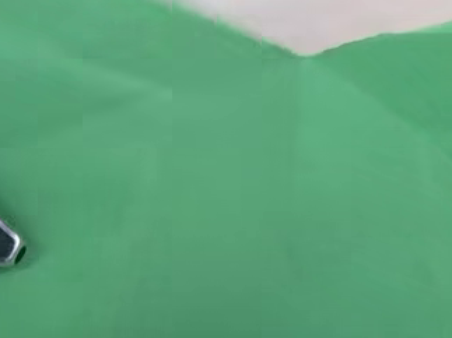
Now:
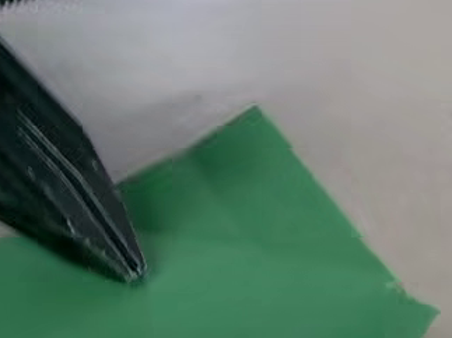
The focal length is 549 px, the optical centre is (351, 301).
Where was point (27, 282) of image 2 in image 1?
out of view
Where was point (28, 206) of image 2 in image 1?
moved
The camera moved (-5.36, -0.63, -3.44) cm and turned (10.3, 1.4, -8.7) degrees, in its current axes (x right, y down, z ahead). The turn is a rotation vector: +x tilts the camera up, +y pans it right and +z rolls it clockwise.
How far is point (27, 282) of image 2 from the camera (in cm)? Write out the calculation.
In image 1: out of view, so can't triangulate
Estimated depth ≈ 13.6 cm
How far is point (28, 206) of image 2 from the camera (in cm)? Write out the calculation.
In image 1: it moved, so can't triangulate
Estimated depth ≈ 12.5 cm
